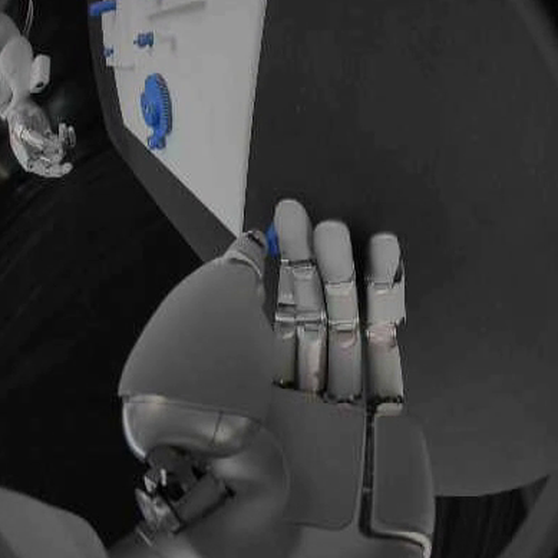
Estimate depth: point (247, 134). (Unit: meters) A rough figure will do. around 0.13 meters
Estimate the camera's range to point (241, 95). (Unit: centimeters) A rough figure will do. around 11 centimeters
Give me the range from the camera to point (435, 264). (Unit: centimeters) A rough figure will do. around 9 centimeters
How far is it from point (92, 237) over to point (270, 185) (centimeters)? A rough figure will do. around 94 centimeters
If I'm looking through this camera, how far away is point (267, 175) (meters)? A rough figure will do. around 0.14 meters
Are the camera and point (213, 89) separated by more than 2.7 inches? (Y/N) Y
